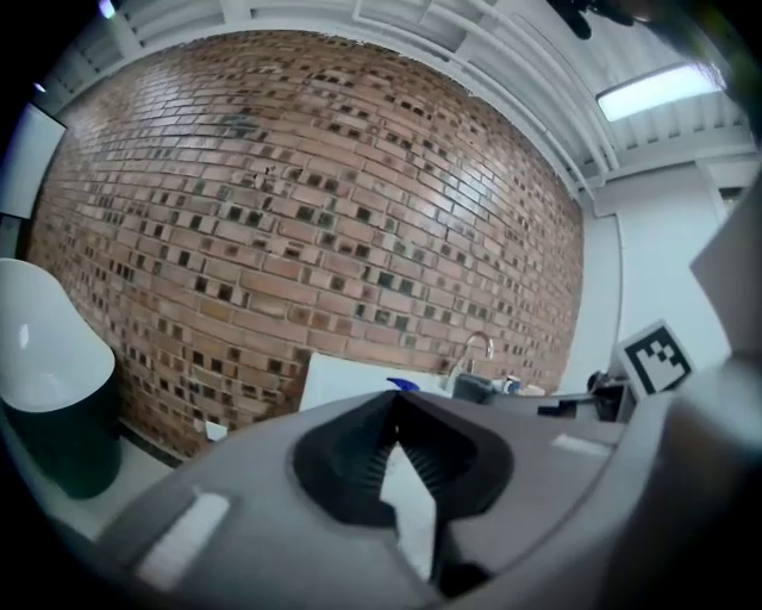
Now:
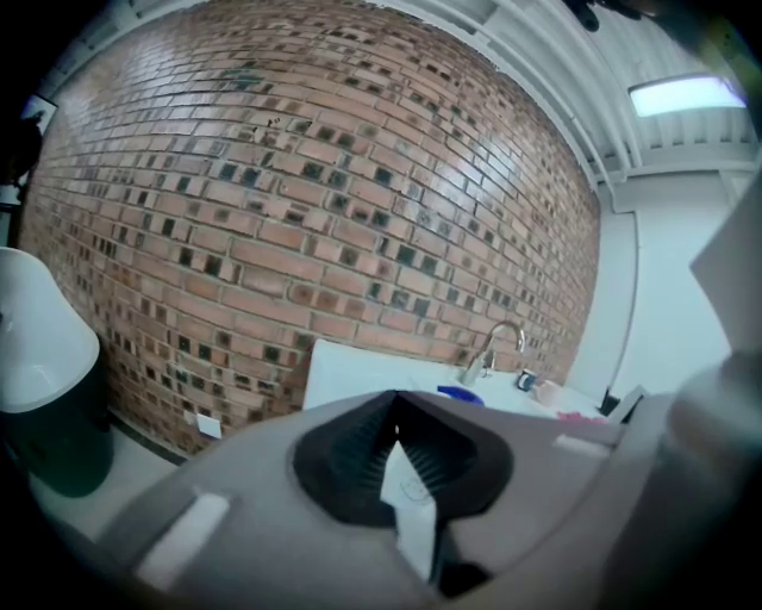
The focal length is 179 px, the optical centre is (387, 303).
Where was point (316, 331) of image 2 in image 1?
[312, 346]
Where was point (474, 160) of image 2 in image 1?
[445, 190]
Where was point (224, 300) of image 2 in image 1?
[235, 321]
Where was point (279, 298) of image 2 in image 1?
[281, 319]
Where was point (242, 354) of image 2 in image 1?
[249, 366]
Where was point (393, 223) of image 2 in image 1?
[373, 254]
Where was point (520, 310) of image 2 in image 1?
[499, 320]
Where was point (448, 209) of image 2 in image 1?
[421, 237]
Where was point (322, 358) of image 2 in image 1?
[316, 369]
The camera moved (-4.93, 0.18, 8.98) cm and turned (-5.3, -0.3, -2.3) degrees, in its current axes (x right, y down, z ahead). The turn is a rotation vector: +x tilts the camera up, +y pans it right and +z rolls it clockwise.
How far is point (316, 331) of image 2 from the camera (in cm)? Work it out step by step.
In image 1: (312, 346)
Lens distortion: small
With the camera's turn undone = (312, 346) rotated by (5.3, 0.3, 2.3) degrees = (313, 326)
Parallax in y = 326 - 331 = -5 px, too small to triangulate
Depth ~ 44.1 cm
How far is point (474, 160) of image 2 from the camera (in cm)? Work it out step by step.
In image 1: (445, 190)
Lens distortion: too large to triangulate
Depth ~ 47.7 cm
